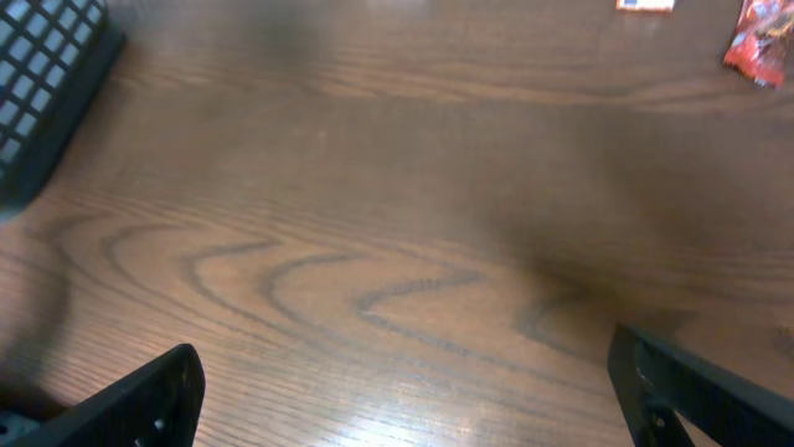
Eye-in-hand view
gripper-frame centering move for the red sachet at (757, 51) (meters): right: 0.311; up: 0.062
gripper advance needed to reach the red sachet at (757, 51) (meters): 0.304
